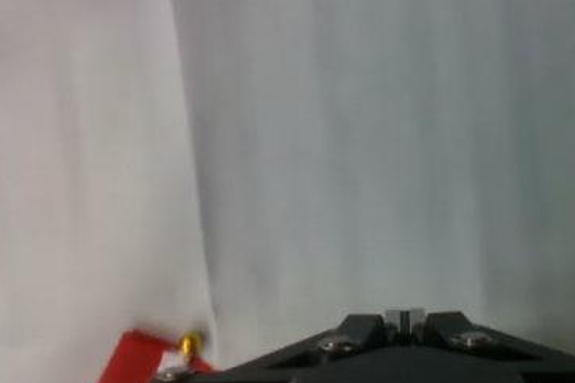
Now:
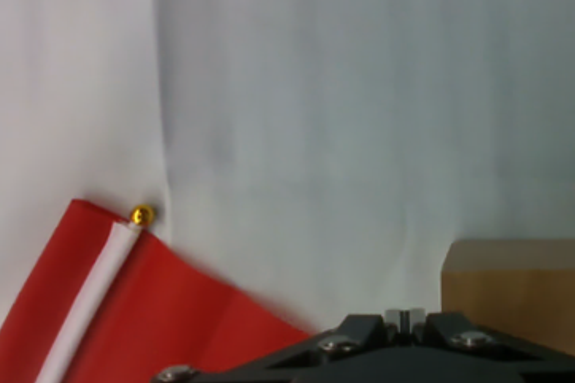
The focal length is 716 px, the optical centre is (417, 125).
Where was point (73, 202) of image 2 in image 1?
[125, 335]
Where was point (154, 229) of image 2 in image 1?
[203, 354]
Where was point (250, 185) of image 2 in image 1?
[291, 309]
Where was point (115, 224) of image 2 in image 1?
[165, 353]
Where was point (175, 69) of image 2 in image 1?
[212, 201]
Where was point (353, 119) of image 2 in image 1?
[388, 242]
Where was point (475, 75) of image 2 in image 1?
[504, 195]
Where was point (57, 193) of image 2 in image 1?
[107, 324]
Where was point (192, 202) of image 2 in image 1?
[238, 328]
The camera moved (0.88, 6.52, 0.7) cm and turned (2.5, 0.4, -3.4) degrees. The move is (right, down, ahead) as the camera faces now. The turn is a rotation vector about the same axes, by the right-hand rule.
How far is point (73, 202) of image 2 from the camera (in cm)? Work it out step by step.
Match in image 1: (125, 335)
Lens distortion: small
Corrected for the turn = (125, 335) rotated by (-2.5, -0.4, 3.4) degrees = (102, 352)
Parallax in y = 352 - 202 = 150 px
Pixels from centre = 352 - 125 = 227 px
Depth = (focal length · move down - pixels from centre · move ahead) / parallax = (716 · 6.52 - 227 · 0.7) / 150 = (4668.32 - 158.9) / 150 = 4509.42 / 150 = 30.1 cm
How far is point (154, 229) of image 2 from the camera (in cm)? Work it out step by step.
Match in image 1: (203, 354)
Lens distortion: small
Corrected for the turn = (203, 354) rotated by (-2.5, -0.4, 3.4) degrees = (180, 376)
Parallax in y = 376 - 229 = 147 px
Pixels from centre = 376 - 125 = 251 px
Depth = (focal length · move down - pixels from centre · move ahead) / parallax = (716 · 6.52 - 251 · 0.7) / 147 = (4668.32 - 175.7) / 147 = 4492.62 / 147 = 30.6 cm
